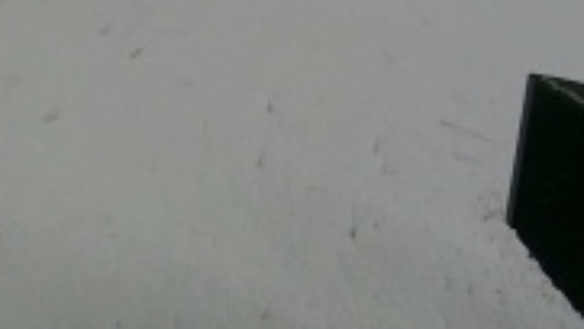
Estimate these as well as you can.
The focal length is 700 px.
### distance camera the surface at (437, 30)
The surface at (437, 30) is at a depth of 20.9 centimetres.

### Need depth of the surface at (414, 117) from the camera.
The surface at (414, 117) appears at a camera distance of 18.3 centimetres.

### Camera-to-surface at (117, 166) range?
The camera is separated from the surface at (117, 166) by 16.3 centimetres.

### How far does the surface at (456, 120) sit from the surface at (43, 8)?
Straight-line distance, the surface at (43, 8) to the surface at (456, 120): 12.3 centimetres.

### What's the camera's distance to the surface at (269, 175)?
The depth at the surface at (269, 175) is 16.6 centimetres.

### If I'm looking through this camera, how far away is the surface at (43, 8)?
The distance from the camera to the surface at (43, 8) is 20.3 centimetres.

